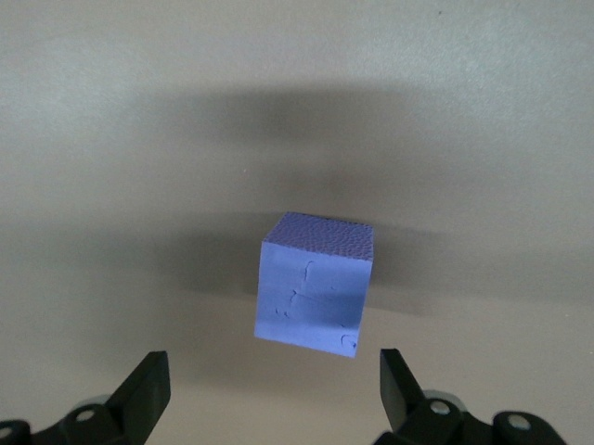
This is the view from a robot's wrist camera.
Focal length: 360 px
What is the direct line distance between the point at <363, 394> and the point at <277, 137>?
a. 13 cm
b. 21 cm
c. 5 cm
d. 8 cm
b
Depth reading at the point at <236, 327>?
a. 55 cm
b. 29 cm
b
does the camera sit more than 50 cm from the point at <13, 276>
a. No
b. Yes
a
